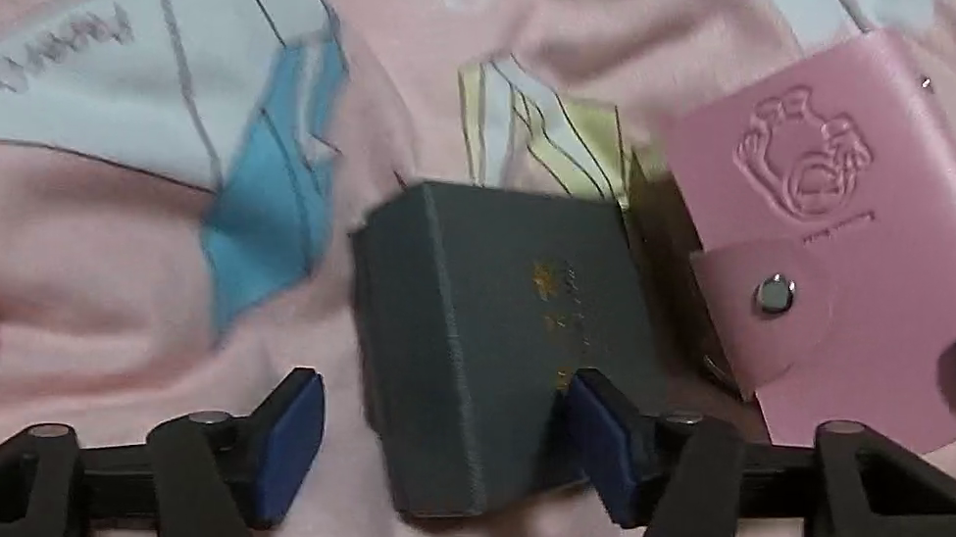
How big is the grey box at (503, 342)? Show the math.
Real size ~ 6.3 cm
Edges: (455, 183), (548, 489)
Apparent size = sqrt((548 - 455)**2 + (489 - 183)**2) = 320 px
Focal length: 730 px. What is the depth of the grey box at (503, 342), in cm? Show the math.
Distance = focal length * real size / apparent size = 730 * 6.3 / 320 = 14.4 cm
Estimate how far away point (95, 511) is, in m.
0.081
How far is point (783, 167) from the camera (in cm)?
15.9
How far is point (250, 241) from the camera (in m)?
0.143
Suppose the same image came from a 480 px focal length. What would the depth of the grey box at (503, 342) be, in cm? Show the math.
Distance = focal length * real size / apparent size = 480 * 6.3 / 320 = 9.4 cm
